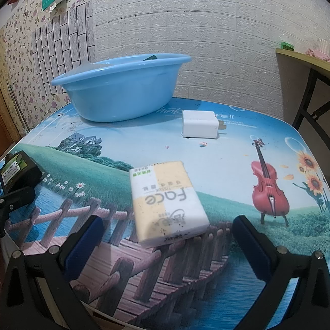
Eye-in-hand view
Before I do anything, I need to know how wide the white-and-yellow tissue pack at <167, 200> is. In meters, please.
roughly 0.045 meters
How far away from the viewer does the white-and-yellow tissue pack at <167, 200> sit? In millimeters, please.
104 millimeters.
